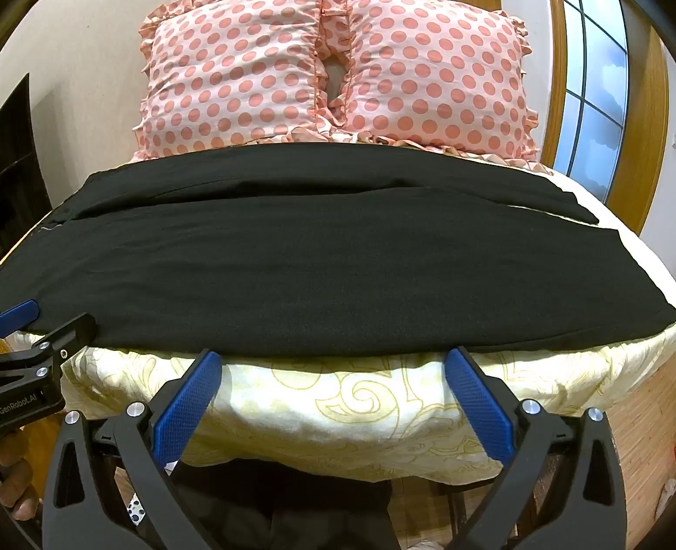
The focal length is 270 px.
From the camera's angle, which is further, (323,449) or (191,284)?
(191,284)

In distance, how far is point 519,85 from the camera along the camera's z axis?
0.347 m

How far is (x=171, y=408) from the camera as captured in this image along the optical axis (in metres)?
0.065

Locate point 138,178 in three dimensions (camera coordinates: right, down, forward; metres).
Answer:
(-0.295, -0.143, 0.299)

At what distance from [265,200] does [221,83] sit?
38.0 cm

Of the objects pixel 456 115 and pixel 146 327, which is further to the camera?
pixel 456 115

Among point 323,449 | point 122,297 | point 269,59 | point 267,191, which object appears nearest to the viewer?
point 323,449

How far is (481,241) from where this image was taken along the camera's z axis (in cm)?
17.6

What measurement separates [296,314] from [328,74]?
0.577 m

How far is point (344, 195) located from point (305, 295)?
0.441 ft

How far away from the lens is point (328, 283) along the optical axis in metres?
0.146

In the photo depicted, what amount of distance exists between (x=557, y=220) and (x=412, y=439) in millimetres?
274

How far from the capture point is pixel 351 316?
0.123 meters

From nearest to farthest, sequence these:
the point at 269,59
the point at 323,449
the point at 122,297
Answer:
the point at 323,449 → the point at 122,297 → the point at 269,59

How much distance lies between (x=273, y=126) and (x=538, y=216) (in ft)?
1.483

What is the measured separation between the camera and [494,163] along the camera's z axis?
415mm

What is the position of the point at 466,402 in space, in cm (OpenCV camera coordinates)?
(4.9, 4.8, 8.5)

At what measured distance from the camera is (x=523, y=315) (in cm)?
12.0

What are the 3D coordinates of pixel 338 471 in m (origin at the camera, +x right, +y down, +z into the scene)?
(0.001, 0.105, 0.117)

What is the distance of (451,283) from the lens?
0.142m

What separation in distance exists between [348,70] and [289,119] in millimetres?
202

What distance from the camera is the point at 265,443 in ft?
0.343

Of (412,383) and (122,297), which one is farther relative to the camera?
(122,297)
